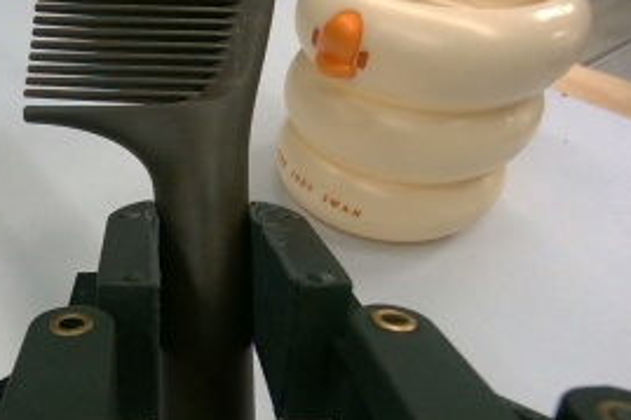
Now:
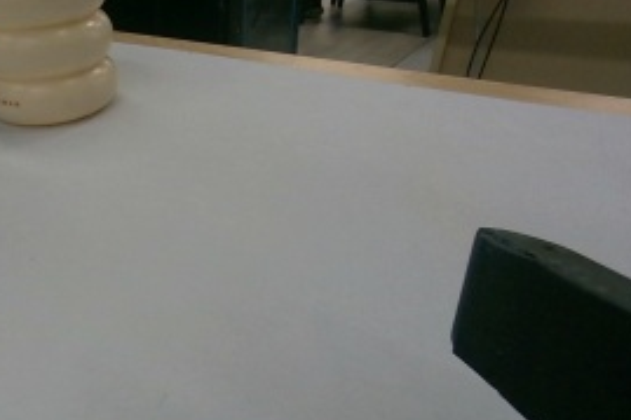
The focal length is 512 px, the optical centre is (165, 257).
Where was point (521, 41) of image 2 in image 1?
out of view
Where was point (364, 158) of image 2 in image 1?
out of view
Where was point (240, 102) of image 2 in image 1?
out of view
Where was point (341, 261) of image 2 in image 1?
out of view
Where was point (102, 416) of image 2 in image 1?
out of view
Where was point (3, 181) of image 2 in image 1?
hidden
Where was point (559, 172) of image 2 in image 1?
out of view
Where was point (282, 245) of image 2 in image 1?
out of view
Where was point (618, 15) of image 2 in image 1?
out of view
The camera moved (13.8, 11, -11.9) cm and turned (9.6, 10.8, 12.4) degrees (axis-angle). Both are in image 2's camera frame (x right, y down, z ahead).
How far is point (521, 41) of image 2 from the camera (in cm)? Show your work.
Same point in image 1: out of view, so can't triangulate
Depth ≈ 124.6 cm
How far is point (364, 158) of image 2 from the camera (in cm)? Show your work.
Same point in image 1: out of view, so can't triangulate
Depth ≈ 29.4 cm
